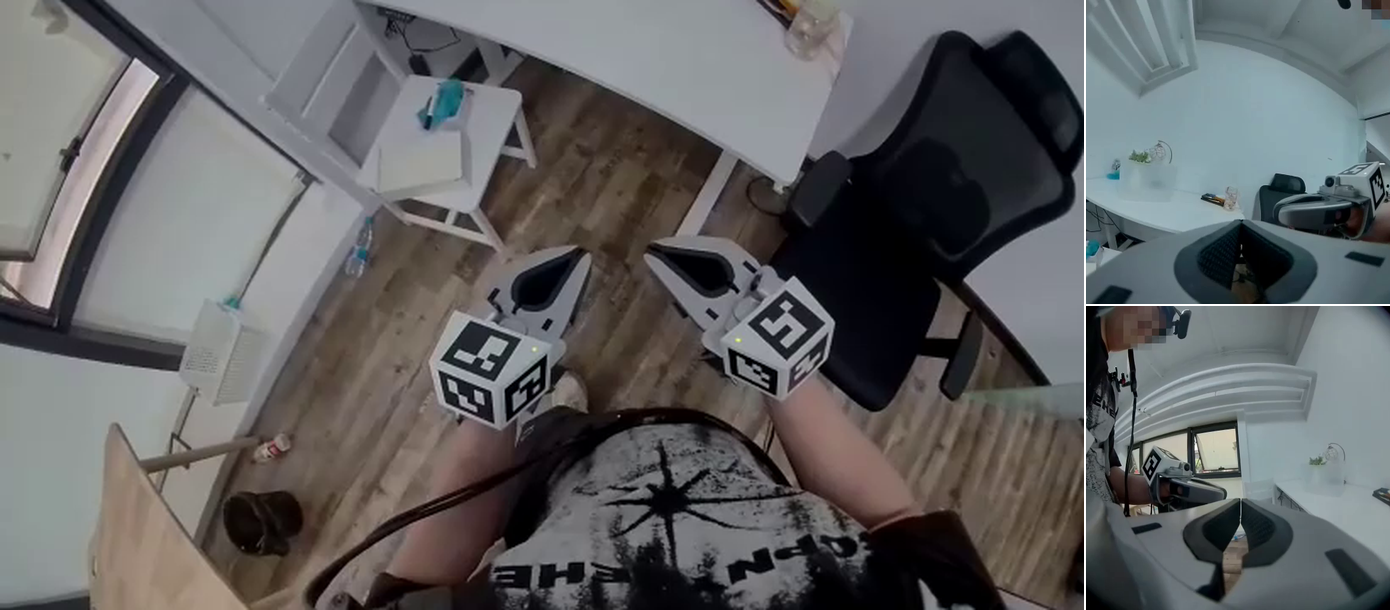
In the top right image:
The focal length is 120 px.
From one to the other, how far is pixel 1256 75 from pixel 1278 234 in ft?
4.83

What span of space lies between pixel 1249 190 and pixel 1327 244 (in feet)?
3.58

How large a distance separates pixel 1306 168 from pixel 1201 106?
129.1 cm

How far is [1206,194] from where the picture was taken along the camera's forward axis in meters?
0.94

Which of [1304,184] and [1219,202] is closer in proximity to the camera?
[1219,202]

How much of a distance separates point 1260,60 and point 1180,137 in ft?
4.20

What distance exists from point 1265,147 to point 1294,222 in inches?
41.60

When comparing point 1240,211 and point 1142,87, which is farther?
point 1142,87

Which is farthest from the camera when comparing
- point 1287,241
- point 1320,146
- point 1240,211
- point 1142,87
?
point 1320,146

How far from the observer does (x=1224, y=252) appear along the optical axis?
7.0 centimetres

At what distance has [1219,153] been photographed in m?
1.07

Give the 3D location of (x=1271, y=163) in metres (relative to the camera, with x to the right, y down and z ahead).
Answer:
(0.337, 0.108, 1.149)

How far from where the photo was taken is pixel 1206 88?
1100 mm

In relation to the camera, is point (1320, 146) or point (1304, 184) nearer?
point (1304, 184)

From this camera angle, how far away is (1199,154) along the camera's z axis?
1041mm

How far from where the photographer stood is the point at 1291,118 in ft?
4.04

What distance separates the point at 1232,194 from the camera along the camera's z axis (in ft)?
2.62

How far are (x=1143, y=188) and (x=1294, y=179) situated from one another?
1.32 meters

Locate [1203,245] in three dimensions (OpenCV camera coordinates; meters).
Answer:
(-0.021, 0.056, 0.057)

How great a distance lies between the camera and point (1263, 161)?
1137 mm

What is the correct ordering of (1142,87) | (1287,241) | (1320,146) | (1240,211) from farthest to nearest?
(1320,146), (1142,87), (1240,211), (1287,241)

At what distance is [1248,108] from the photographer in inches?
45.38

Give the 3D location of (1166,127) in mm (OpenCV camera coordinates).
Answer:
(-666, -236, 1010)
